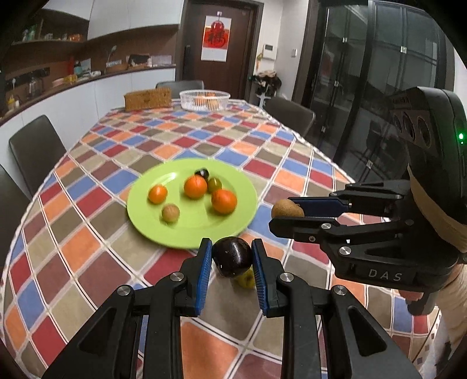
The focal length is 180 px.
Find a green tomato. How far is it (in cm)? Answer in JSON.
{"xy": [214, 183], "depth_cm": 31.1}
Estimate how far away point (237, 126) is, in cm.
64.1
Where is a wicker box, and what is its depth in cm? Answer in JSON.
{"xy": [158, 98], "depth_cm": 76.2}
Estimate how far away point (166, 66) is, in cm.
141.7
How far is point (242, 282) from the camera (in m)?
0.192
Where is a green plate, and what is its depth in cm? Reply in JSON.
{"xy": [198, 221], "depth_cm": 26.9}
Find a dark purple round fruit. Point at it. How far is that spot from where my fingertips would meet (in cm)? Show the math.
Where the fingertips would meet: pixel (231, 244), depth: about 13.1 cm
Dark purple round fruit: pixel (232, 255), depth: about 10.9 cm
Forward = object depth - fingertip depth = 10.9 - 13.1 = -2.2 cm
Right of the fingertips: about 0.1 cm
Down from the fingertips: about 0.2 cm
Straight-line distance = sqrt(forward^2 + right^2 + down^2) = sqrt((-2.2)^2 + 0.1^2 + 0.2^2) = 2.2 cm
